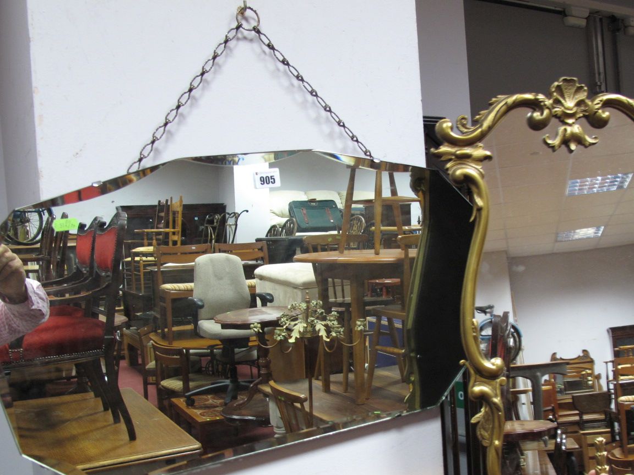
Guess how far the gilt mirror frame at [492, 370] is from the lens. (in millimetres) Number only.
1437

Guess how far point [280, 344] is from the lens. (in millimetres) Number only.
1454

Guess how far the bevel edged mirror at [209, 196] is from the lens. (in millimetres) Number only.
1372

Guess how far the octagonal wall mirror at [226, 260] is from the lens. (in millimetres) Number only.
1397

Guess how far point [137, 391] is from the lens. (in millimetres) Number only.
1354

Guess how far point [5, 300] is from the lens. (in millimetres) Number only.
1289

